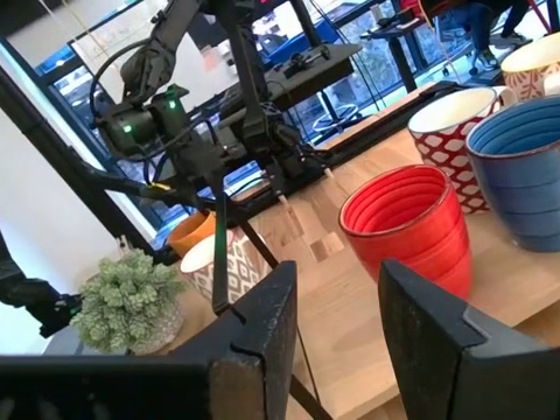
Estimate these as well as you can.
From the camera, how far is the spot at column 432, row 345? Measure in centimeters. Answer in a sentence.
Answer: I'd estimate 6.9 centimeters.
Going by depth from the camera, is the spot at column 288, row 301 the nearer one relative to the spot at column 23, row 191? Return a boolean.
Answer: True
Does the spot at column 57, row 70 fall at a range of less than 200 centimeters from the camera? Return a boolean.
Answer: False
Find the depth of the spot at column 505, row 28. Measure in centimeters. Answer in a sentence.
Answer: It's about 318.0 centimeters away.
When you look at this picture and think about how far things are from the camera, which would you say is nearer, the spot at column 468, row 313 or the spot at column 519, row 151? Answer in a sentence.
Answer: The spot at column 468, row 313 is in front.
